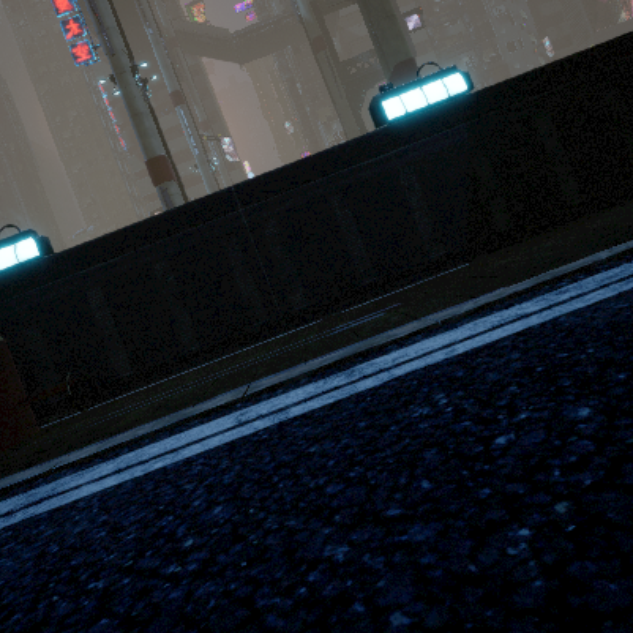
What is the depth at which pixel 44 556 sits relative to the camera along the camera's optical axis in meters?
1.69

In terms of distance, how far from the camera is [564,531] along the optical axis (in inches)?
34.6

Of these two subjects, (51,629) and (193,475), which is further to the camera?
(193,475)

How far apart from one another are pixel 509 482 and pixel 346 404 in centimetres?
106

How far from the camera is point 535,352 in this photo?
6.07 feet

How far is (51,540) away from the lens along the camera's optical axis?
71.6 inches

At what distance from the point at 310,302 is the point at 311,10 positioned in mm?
34779

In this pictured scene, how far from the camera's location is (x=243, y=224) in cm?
622

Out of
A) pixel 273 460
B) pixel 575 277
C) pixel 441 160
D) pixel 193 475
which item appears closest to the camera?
pixel 273 460

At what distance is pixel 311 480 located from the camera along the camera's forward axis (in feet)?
4.84

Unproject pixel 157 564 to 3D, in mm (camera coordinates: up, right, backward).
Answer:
(-621, -406, -1322)

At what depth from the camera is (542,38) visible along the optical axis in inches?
2411

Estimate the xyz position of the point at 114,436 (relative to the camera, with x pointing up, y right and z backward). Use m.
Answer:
(-0.81, -1.40, -3.51)

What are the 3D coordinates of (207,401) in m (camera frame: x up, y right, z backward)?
(-0.54, -0.72, -3.34)

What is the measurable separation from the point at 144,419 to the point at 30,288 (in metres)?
3.71

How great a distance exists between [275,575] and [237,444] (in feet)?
3.60

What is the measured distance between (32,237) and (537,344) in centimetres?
638

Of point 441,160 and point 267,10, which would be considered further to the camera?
point 267,10

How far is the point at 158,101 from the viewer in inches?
2254

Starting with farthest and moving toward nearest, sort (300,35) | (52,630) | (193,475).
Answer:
(300,35) → (193,475) → (52,630)

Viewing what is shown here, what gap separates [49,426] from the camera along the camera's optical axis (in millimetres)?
5901

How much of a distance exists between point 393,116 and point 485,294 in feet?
12.0
